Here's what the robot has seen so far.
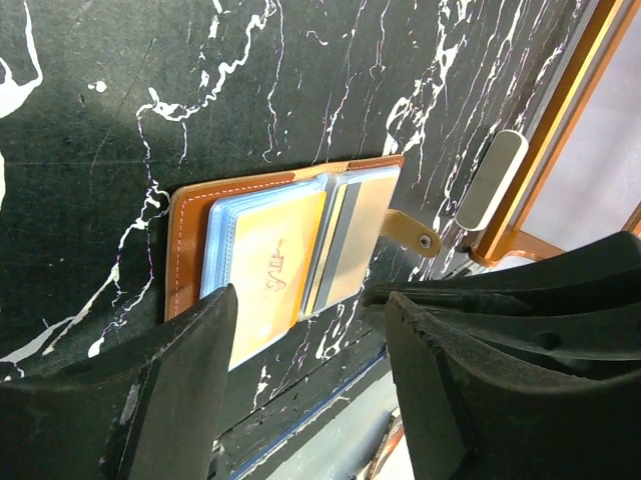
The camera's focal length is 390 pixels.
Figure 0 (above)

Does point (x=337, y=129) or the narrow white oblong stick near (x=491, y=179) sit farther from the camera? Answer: The narrow white oblong stick near (x=491, y=179), by depth.
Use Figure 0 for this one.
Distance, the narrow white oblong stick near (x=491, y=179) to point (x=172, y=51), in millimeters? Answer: Roughly 356 mm in a straight line.
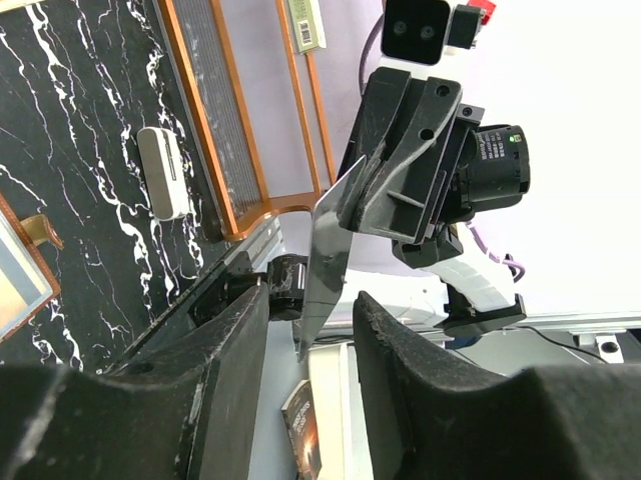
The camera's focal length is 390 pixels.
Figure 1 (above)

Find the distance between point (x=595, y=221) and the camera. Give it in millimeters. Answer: Approximately 715 mm.
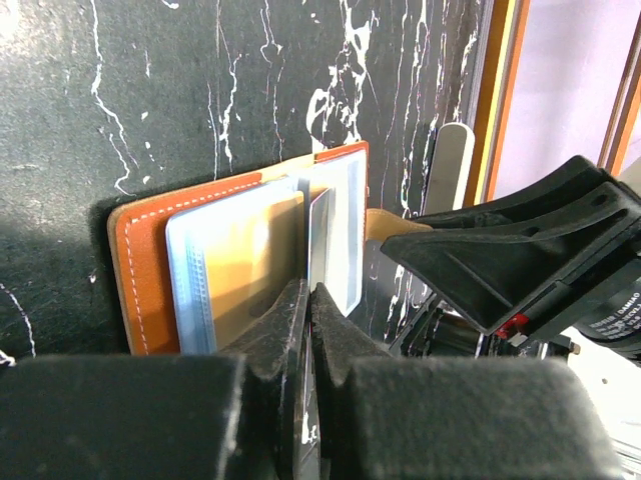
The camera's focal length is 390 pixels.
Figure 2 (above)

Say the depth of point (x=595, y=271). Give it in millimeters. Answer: Its depth is about 196 mm.
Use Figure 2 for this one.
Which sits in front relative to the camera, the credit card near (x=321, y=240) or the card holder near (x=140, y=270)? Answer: Pretty sure it's the card holder.
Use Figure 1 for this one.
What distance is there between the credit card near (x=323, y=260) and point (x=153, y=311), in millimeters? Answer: About 327 mm, straight-line.
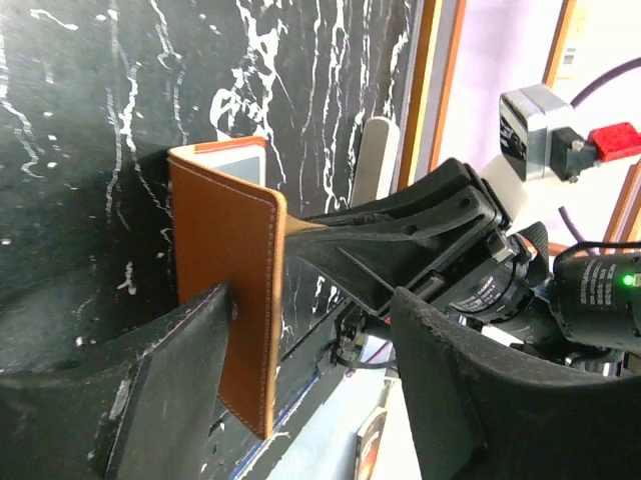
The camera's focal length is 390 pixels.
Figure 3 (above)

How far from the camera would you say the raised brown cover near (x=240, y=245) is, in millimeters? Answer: 143 mm.
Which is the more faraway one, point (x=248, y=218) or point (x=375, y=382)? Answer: The more distant is point (x=375, y=382).
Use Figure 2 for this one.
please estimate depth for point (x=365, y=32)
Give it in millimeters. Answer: The camera is 197 mm from point (x=365, y=32).
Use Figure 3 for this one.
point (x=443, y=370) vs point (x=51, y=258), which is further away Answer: point (x=51, y=258)
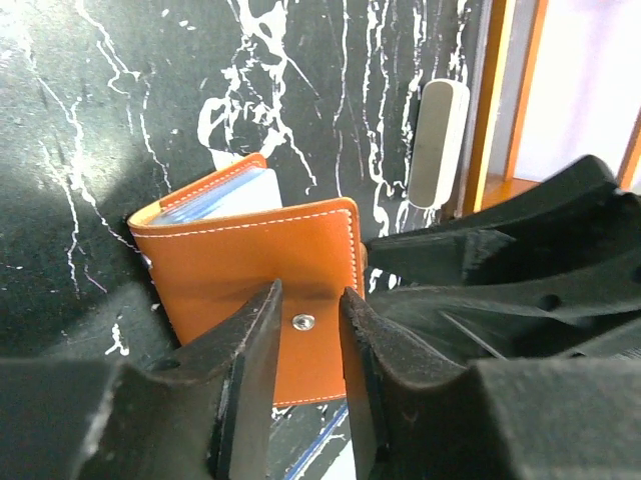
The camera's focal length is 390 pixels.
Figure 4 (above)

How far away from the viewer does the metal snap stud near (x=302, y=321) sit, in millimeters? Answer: I'd say 159 mm.
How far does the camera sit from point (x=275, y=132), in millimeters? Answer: 196 mm from the camera.
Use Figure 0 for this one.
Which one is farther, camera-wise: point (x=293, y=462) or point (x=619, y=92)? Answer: It's point (x=619, y=92).
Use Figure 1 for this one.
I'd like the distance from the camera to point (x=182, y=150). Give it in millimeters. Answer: 526 mm.
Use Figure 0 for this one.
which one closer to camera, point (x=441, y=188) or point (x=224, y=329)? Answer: Point (x=224, y=329) is closer.
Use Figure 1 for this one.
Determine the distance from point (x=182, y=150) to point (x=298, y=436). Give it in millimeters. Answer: ~609 mm
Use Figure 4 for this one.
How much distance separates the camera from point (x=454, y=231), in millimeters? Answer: 202 mm from the camera.
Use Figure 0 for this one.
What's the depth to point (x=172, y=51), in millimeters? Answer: The camera is 110 mm from point (x=172, y=51).
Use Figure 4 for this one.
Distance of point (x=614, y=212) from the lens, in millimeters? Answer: That's 176 mm.
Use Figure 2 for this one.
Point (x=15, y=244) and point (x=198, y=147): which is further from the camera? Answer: Probably point (x=198, y=147).
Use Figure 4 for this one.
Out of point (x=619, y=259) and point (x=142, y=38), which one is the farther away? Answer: That would be point (x=619, y=259).
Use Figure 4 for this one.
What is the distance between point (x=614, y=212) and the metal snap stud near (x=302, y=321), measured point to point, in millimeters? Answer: Around 149 mm, point to point.
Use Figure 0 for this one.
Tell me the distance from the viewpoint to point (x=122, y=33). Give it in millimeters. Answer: The depth is 99 mm.
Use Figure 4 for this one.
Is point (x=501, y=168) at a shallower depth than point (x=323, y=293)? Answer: no
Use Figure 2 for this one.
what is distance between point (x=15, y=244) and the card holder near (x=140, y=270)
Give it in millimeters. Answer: roughly 28 mm
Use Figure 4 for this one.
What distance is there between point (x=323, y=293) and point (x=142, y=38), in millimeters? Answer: That's roughly 110 mm.
